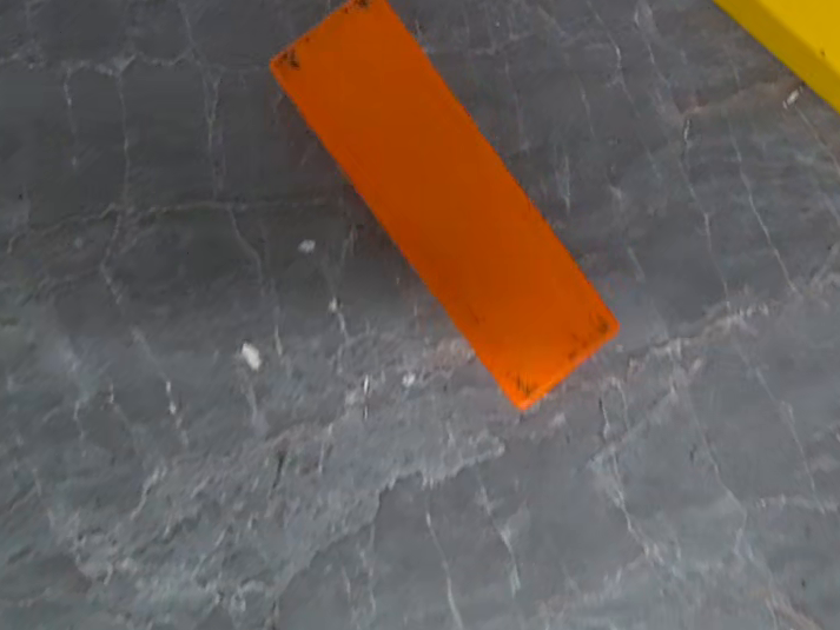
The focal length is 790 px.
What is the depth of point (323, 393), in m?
0.18
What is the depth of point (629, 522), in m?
0.18
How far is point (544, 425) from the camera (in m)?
0.18
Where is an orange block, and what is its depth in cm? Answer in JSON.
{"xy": [363, 85], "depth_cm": 16.7}
